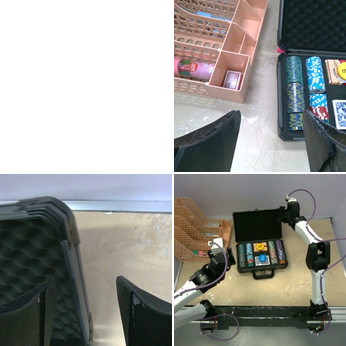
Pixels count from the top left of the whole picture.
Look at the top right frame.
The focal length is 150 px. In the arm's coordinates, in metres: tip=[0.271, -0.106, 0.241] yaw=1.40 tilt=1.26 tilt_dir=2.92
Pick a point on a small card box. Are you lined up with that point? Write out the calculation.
Small card box: pixel (231, 80)
Spot straight below the gripper: (261, 138)
Gap right in the picture ≈ -0.080 m
Gap up in the picture ≈ 0.133 m
Picture right, in the arm's axes = (cos(yaw), sin(yaw)) = (cos(1.40), sin(1.40)) = (0.170, 0.985)
Picture up, in the arm's axes = (-sin(yaw), cos(yaw)) = (-0.985, 0.170)
Move = gap right · picture right + gap up · picture up = -0.080 · (0.170, 0.985) + 0.133 · (-0.985, 0.170) = (-0.145, -0.056) m
Goal = tip + move = (0.271, -0.106) + (-0.145, -0.056) = (0.126, -0.162) m
Length of the move = √((-0.145)² + (-0.056)²) = 0.155 m
Lined up (within 0.02 m)? 0.155 ≥ 0.02, so no
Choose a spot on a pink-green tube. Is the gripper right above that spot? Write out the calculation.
Pink-green tube: pixel (178, 66)
Spot straight below the gripper: (261, 138)
Gap right in the picture ≈ -0.196 m
Gap up in the picture ≈ 0.147 m
Picture right, in the arm's axes = (cos(yaw), sin(yaw)) = (cos(1.40), sin(1.40)) = (0.170, 0.985)
Picture up, in the arm's axes = (-sin(yaw), cos(yaw)) = (-0.985, 0.170)
Move = gap right · picture right + gap up · picture up = -0.196 · (0.170, 0.985) + 0.147 · (-0.985, 0.170) = (-0.178, -0.168) m
Goal = tip + move = (0.271, -0.106) + (-0.178, -0.168) = (0.093, -0.274) m
Length of the move = √((-0.178)² + (-0.168)²) = 0.245 m
Lined up (within 0.02 m)? 0.245 ≥ 0.02, so no
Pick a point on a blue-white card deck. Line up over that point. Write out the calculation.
Blue-white card deck: pixel (343, 118)
Spot straight below the gripper: (261, 138)
Gap right in the picture ≈ 0.174 m
Gap up in the picture ≈ 0.037 m
Picture right, in the arm's axes = (cos(yaw), sin(yaw)) = (cos(1.40), sin(1.40)) = (0.170, 0.985)
Picture up, in the arm's axes = (-sin(yaw), cos(yaw)) = (-0.985, 0.170)
Move = gap right · picture right + gap up · picture up = 0.174 · (0.170, 0.985) + 0.037 · (-0.985, 0.170) = (-0.007, 0.178) m
Goal = tip + move = (0.271, -0.106) + (-0.007, 0.178) = (0.264, 0.072) m
Length of the move = √((-0.007)² + 0.178²) = 0.178 m
Lined up already (within 0.02 m)? 0.178 ≥ 0.02, so no
